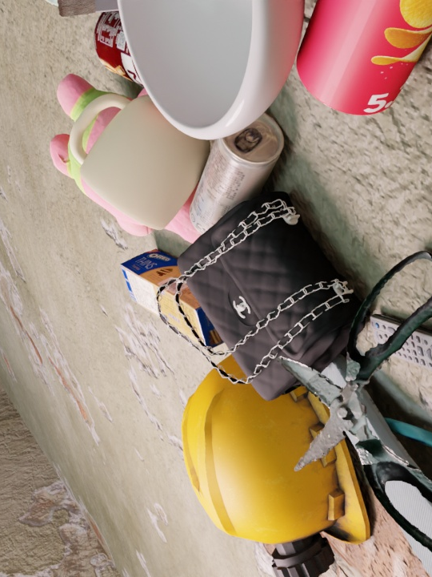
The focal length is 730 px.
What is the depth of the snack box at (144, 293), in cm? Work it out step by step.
Edge pixels: (155, 249), (209, 346)
Real size ≈ 13.0 cm
Apparent size = √((209 − 155)² + (346 − 249)²) = 111 px
Distance from the camera = focal length × real size ÷ apparent size = 730 × 13.0 ÷ 111 = 85.5 cm
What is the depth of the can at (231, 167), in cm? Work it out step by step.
Edge pixels: (190, 205), (282, 134)
Real size ≈ 10.2 cm
Apparent size = √((282 − 190)² + (205 − 134)²) = 116 px
Distance from the camera = focal length × real size ÷ apparent size = 730 × 10.2 ÷ 116 = 64.2 cm
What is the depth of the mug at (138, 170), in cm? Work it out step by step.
Edge pixels: (81, 114), (189, 198)
Real size ≈ 12.4 cm
Apparent size = √((189 − 81)² + (198 − 114)²) = 137 px
Distance from the camera = focal length × real size ÷ apparent size = 730 × 12.4 ÷ 137 = 66.1 cm
